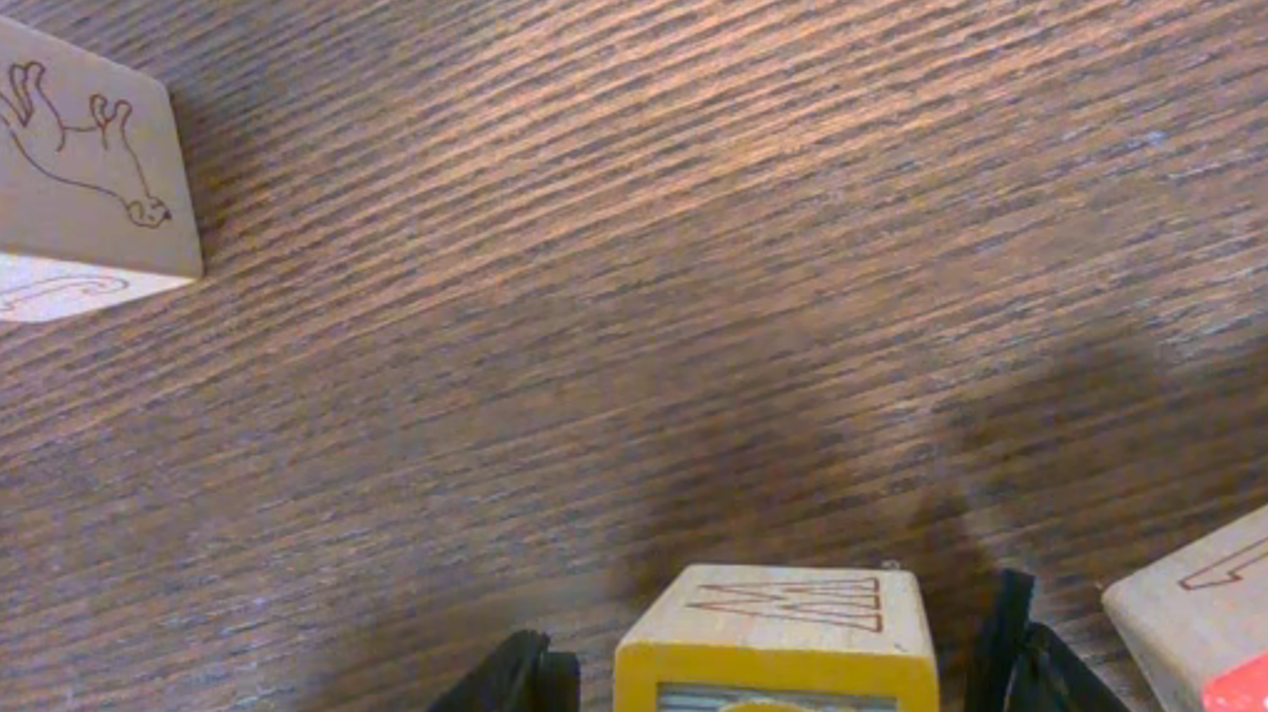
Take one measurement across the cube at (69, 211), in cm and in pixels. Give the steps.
True size ≈ 3.8 cm
Opposite edges: (69, 46), (69, 314)
Size in pixels = 314 - 46 = 268 px
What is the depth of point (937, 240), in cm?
10.3
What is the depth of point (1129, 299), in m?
0.10
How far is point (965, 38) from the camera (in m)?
0.10
